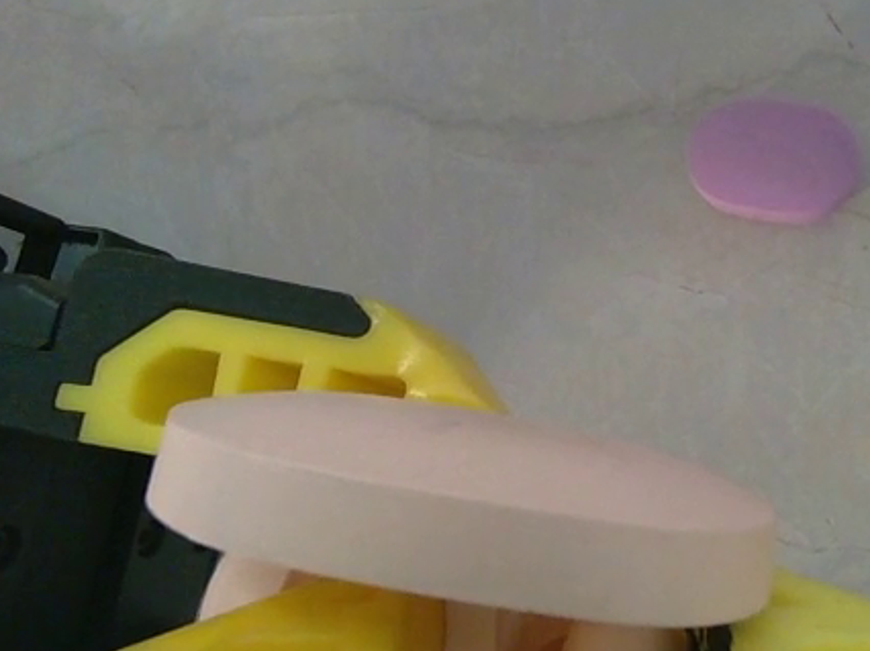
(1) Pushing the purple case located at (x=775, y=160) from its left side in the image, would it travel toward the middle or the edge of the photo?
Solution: the edge
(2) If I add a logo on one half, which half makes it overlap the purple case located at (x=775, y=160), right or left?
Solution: right
